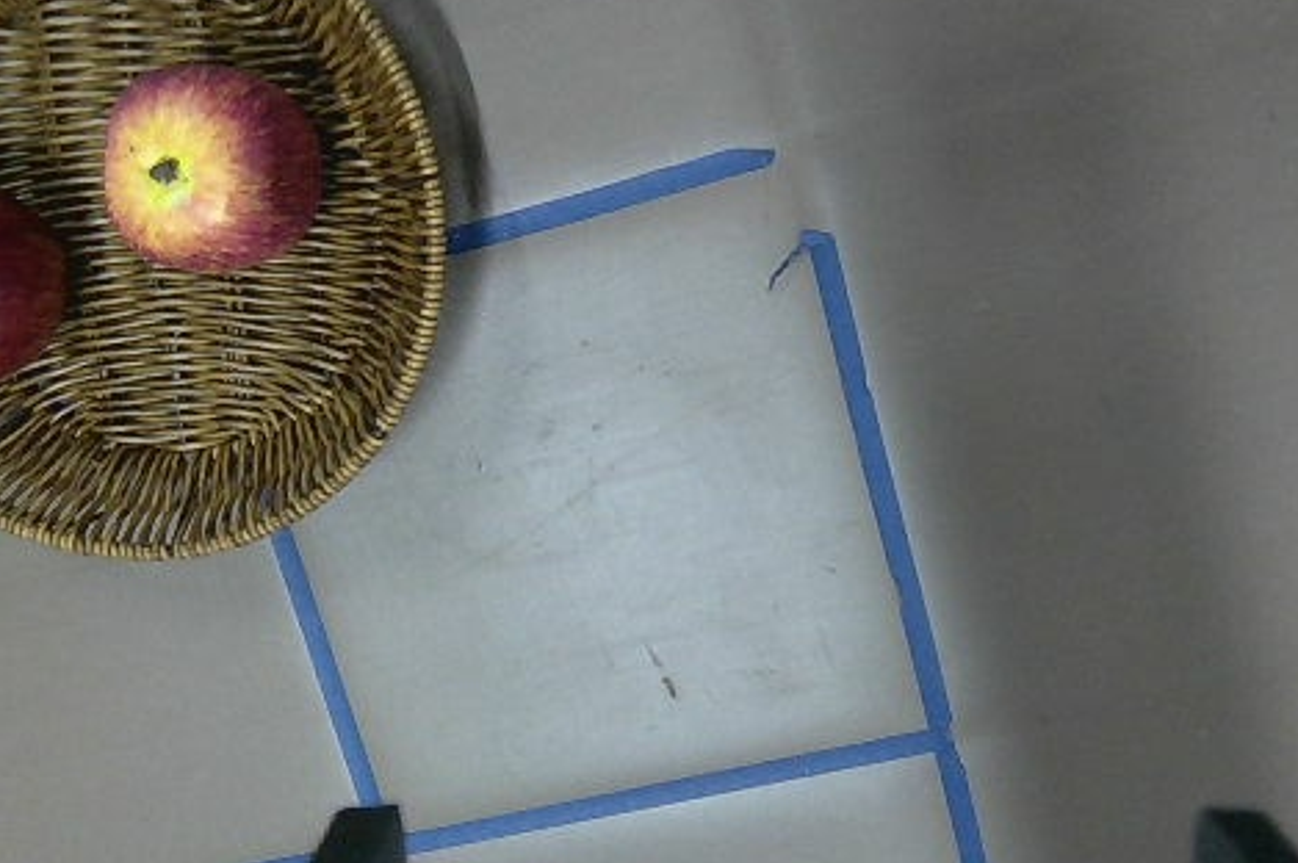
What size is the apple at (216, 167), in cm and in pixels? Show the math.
True span ≈ 6.8 cm
Endpoints: (106, 167), (319, 167)
Span in pixels = 319 - 106 = 213 px
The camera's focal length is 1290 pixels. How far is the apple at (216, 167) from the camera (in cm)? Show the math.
Depth = focal length × true span / span in pixels = 1290 × 6.8 / 213 = 41.2 cm
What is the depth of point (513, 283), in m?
0.48
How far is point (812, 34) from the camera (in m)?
0.45
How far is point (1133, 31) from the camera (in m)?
0.44
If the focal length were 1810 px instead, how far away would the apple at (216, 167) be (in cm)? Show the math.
Depth = focal length × true span / span in pixels = 1810 × 6.8 / 213 = 57.8 cm
